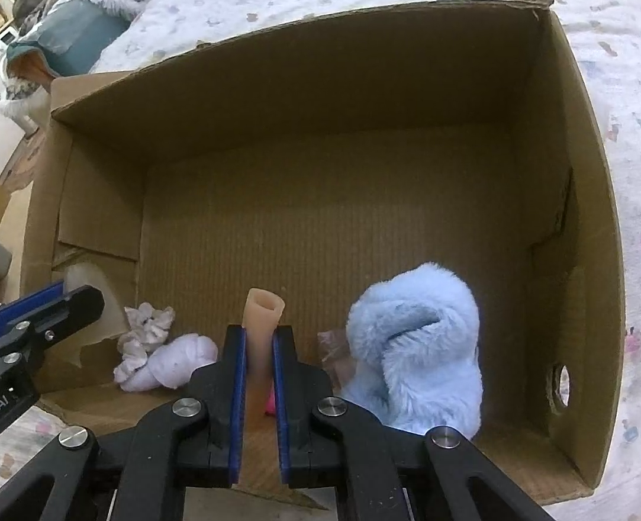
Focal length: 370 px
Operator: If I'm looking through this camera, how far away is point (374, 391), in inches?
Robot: around 4.5 in
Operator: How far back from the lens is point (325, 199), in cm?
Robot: around 22.4 cm
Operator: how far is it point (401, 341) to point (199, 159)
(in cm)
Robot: around 21.1 cm
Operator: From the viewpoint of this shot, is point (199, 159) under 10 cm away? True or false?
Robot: false
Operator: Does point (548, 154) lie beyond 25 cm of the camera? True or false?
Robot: false
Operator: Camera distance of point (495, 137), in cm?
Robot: around 19.8 cm
